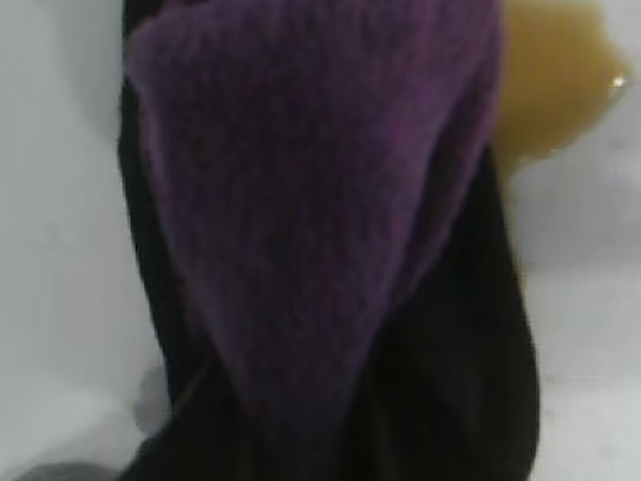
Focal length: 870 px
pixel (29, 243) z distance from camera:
14 cm
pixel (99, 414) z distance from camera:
15 cm
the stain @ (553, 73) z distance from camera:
12 cm
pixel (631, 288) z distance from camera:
13 cm
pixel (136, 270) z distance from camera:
14 cm
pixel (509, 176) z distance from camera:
12 cm
